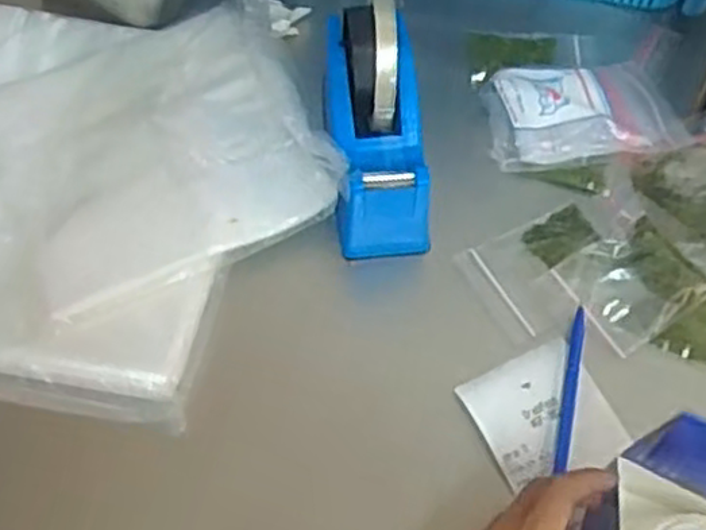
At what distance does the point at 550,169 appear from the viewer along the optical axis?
1.933 ft

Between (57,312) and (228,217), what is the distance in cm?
12.0

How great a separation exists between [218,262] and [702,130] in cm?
34.1

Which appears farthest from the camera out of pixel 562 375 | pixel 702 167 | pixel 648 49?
pixel 648 49

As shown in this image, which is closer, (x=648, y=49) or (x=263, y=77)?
(x=263, y=77)

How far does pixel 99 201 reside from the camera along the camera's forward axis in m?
0.547

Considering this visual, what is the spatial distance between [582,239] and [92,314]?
319 millimetres

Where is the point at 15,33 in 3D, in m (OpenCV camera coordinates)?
(-0.258, -0.178, 0.624)

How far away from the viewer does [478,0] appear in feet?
2.245

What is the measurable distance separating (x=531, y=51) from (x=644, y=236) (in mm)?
172

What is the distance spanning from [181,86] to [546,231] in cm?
26.7

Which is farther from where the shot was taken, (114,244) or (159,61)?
(159,61)

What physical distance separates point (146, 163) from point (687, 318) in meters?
0.361

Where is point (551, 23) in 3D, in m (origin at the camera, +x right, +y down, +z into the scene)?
(0.160, -0.196, 0.685)

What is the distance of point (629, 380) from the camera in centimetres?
52.9

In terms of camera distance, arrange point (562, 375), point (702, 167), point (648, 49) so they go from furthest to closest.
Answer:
point (648, 49)
point (702, 167)
point (562, 375)

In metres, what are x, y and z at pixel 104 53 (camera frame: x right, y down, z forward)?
(-0.186, -0.159, 0.615)

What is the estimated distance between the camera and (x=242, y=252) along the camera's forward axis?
54.1 centimetres

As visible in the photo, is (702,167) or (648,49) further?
(648,49)

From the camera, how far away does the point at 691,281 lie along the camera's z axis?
54.9 cm

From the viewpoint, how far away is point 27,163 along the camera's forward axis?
56.6 cm

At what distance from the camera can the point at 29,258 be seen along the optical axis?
52.9cm

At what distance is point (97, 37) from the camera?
2.065 ft
